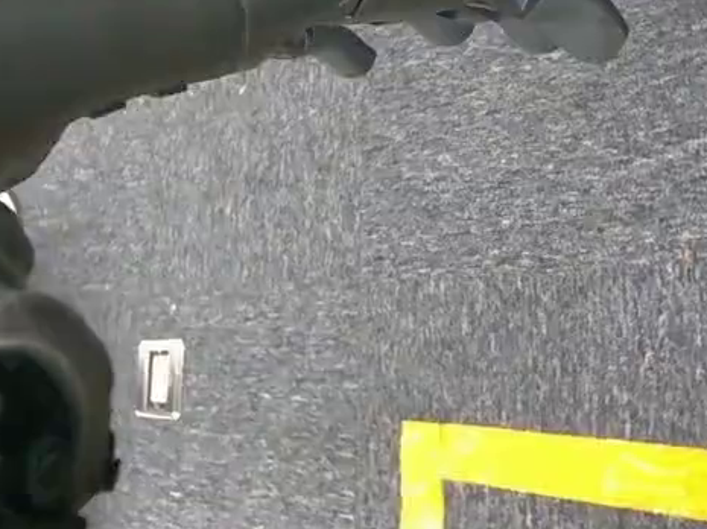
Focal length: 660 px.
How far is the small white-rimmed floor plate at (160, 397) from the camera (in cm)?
97.7
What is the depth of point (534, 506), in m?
0.632
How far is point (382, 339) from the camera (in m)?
0.768
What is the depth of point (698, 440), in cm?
55.8
